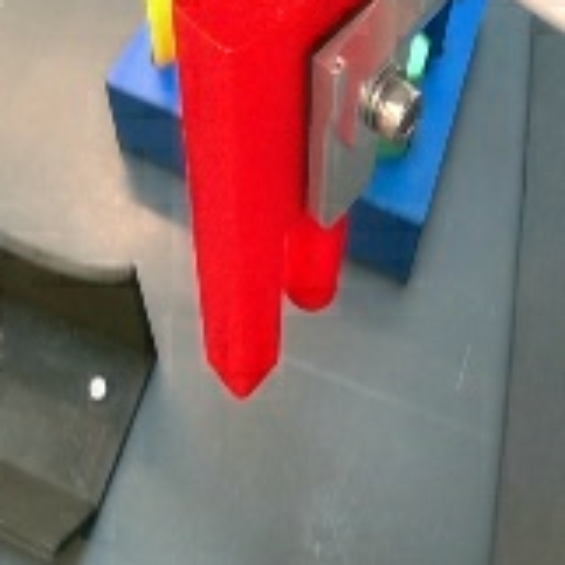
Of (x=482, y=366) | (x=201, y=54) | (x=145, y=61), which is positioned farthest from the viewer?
(x=145, y=61)

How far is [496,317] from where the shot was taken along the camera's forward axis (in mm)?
360

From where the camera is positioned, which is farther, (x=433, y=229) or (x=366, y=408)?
(x=433, y=229)

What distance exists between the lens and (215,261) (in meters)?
0.14

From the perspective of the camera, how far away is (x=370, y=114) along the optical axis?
0.11 m

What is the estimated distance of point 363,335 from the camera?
35.2cm

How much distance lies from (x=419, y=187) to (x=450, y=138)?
0.11 m

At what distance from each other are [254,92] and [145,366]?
0.817 feet

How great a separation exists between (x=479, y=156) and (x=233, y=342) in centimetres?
32.2

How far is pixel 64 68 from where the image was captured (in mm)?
452

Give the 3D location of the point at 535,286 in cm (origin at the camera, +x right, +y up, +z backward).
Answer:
(16.1, -0.2, -35.0)

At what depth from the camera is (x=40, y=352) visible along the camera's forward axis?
1.093 feet

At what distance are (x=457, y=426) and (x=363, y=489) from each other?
0.07 meters

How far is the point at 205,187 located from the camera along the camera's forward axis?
0.12 m

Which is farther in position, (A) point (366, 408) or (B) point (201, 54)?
(A) point (366, 408)

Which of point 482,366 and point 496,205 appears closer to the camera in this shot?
point 482,366

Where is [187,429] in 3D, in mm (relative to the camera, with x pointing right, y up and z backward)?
(-56, -65, -323)

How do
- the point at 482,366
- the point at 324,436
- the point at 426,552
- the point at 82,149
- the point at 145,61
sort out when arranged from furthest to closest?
the point at 82,149 > the point at 145,61 > the point at 482,366 > the point at 324,436 > the point at 426,552

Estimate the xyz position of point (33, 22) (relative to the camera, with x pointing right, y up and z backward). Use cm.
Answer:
(-22.2, 17.4, -47.7)

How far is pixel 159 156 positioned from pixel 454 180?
8.63 inches

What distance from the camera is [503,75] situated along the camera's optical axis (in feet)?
1.51

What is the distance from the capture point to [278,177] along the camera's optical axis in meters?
0.12

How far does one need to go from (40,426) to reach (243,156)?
255 mm
